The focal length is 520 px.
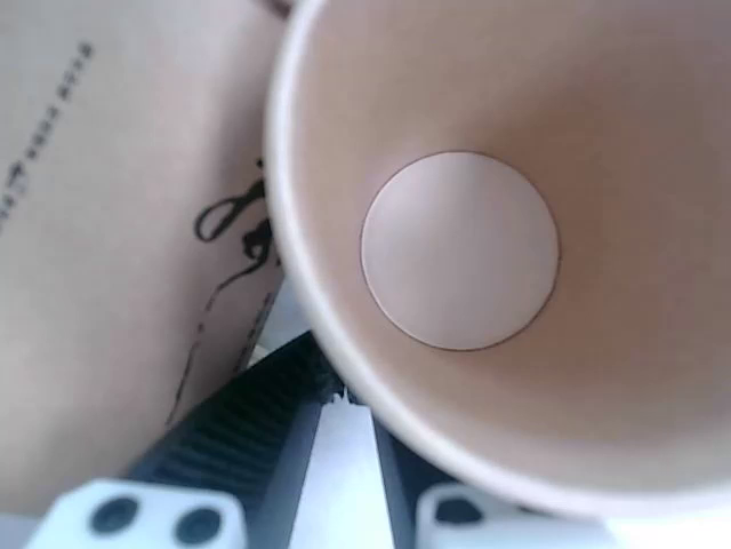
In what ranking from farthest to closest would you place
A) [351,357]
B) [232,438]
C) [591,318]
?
1. [591,318]
2. [232,438]
3. [351,357]

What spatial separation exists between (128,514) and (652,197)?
11.4 centimetres

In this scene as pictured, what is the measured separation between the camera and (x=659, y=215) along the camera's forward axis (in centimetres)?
11.0

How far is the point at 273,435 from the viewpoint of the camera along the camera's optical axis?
9.5cm

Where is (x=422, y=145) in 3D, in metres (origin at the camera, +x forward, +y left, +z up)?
(0.137, -0.017, 0.032)

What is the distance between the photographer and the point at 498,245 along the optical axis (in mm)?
142

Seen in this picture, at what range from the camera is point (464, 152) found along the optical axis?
14.3 cm

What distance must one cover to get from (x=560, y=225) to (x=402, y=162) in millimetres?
46

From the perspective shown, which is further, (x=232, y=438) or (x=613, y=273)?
(x=613, y=273)

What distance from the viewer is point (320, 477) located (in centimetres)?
13.8

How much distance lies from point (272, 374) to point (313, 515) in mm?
50

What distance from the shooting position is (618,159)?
117 mm

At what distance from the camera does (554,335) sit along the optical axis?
0.412 ft

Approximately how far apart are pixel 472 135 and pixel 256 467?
0.316ft

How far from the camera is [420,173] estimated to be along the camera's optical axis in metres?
0.143

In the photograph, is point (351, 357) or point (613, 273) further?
point (613, 273)

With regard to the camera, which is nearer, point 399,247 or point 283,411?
point 283,411

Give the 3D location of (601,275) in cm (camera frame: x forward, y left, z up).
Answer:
(12.4, -5.8, -0.2)

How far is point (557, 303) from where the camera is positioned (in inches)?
5.36

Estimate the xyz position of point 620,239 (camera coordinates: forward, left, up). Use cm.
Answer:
(12.0, -6.0, 0.6)

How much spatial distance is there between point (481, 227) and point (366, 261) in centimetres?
3.3

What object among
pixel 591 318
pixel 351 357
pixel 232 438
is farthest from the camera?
pixel 591 318

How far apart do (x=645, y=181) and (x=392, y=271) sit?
63 mm
